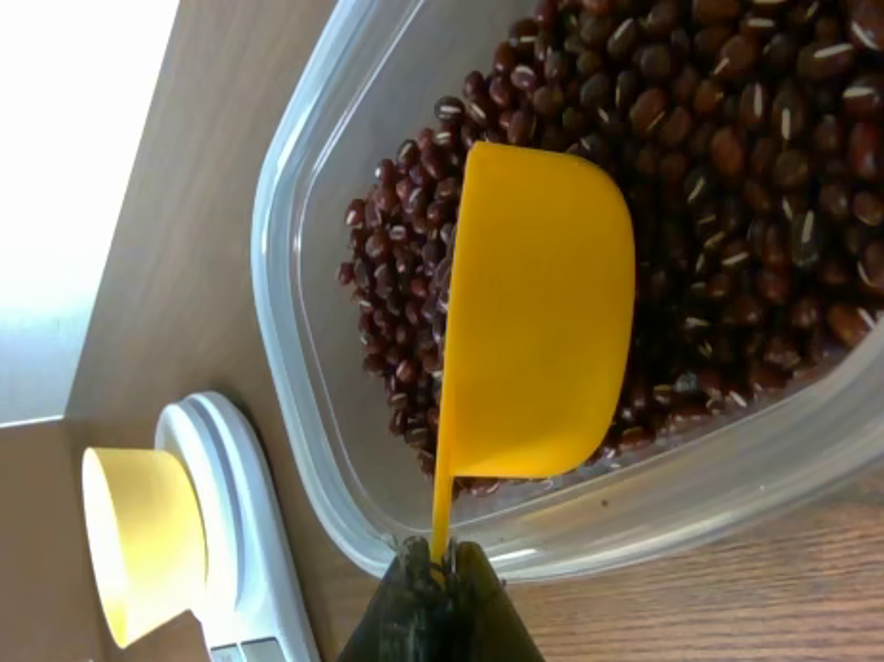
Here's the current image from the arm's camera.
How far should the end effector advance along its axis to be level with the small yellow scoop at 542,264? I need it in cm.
3.4

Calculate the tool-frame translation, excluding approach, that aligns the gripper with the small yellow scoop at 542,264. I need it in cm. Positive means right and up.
[1.6, 3.8]

